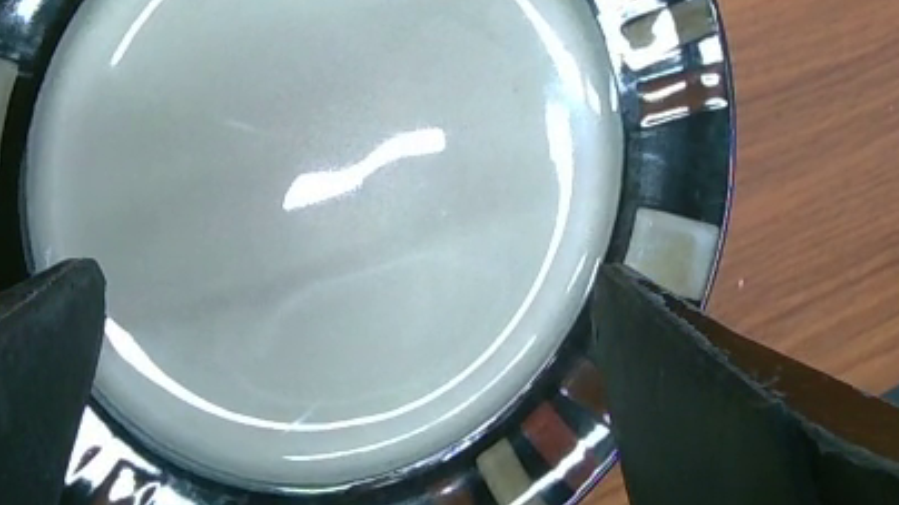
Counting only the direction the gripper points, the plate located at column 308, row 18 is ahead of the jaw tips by 8.3 centimeters.
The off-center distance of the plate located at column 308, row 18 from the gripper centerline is 1.2 centimeters left.
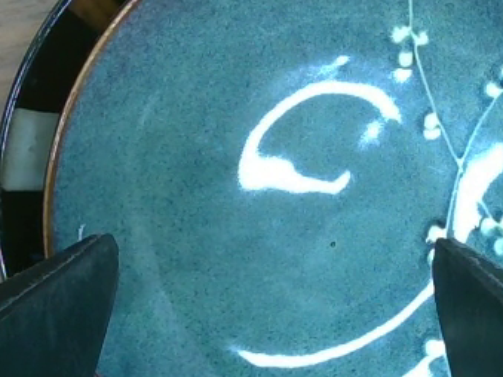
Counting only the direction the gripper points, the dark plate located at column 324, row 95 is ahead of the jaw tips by 8.3 centimeters.
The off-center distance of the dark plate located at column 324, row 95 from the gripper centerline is 1.6 centimeters right.
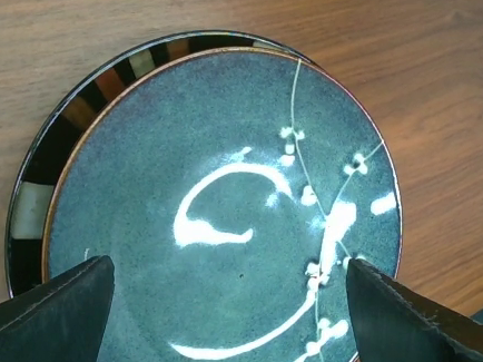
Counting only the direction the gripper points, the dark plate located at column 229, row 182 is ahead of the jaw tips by 8.6 centimeters.
